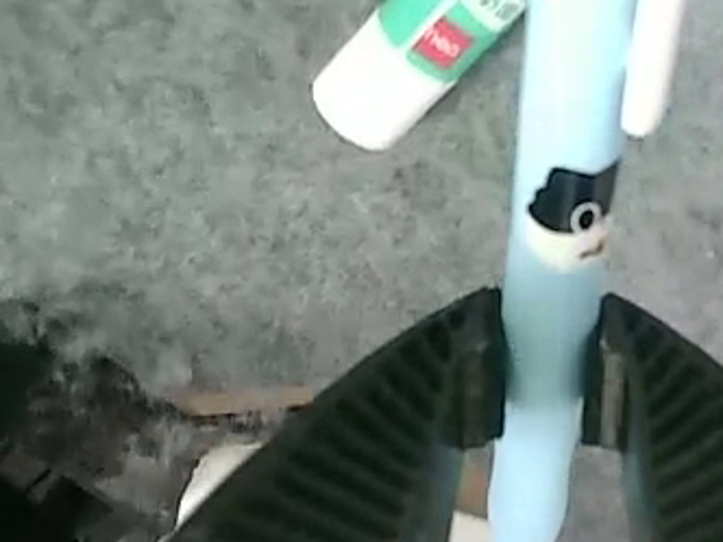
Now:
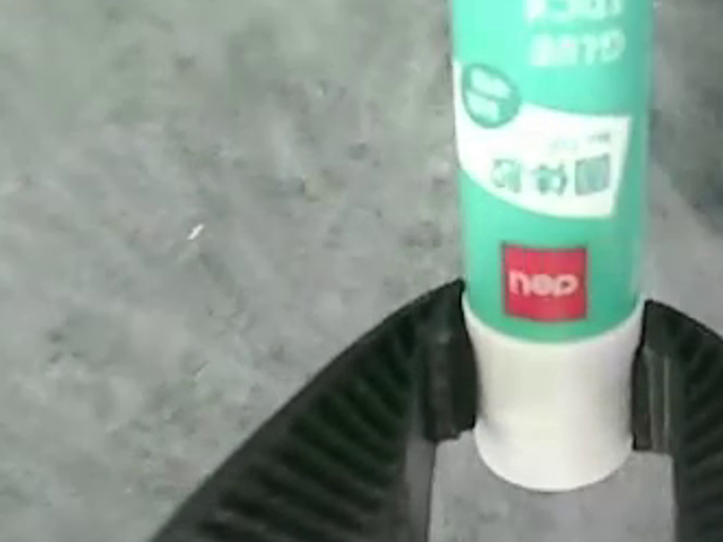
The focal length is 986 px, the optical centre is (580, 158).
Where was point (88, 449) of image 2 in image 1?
[368, 253]
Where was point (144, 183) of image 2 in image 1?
[514, 80]
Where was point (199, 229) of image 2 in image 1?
hidden
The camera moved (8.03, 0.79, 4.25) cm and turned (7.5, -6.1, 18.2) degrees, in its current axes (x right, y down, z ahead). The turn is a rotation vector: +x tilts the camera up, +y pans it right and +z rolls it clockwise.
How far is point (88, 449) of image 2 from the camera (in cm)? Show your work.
In image 1: (368, 253)
Lens distortion: small
Without the rotation = (368, 253) rotated by (-7.5, 6.1, -18.2) degrees = (531, 427)
Parallax in x = 531 - 88 = 443 px
Pixels from centre = 531 - 580 = -49 px
Depth = (focal length · move right - pixels from centre · move ahead) / parallax = (986 · 8.03 - (-49) · 4.25) / 443 = (7917.58 - (-208.25)) / 443 = 8125.83 / 443 = 18.3 cm
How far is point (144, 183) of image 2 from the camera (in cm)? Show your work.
In image 1: (514, 80)
Lens distortion: small
Without the rotation = (514, 80) rotated by (-7.5, 6.1, -18.2) degrees = (617, 215)
Parallax in x = 617 - 144 = 473 px
Pixels from centre = 617 - 580 = 37 px
Depth = (focal length · move right - pixels from centre · move ahead) / parallax = (986 · 8.03 - 37 · 4.25) / 473 = (7917.58 - 157.25) / 473 = 7760.33 / 473 = 16.4 cm
